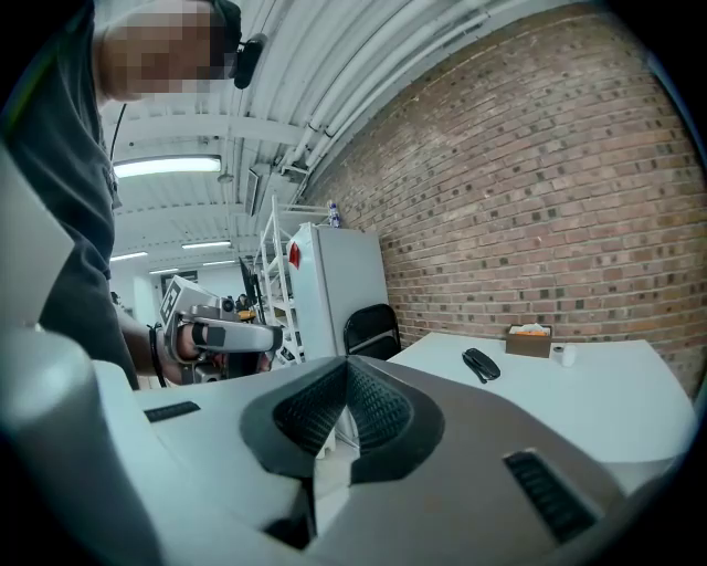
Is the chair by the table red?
No, the chair is black.
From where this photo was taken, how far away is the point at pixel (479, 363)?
0.51 m
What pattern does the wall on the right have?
It has rows of reddish-brown bricks with some darker ones scattered among them.
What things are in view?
White table, black chair, white fridge-like cabinet, shelving, small box, black item, person, gripper
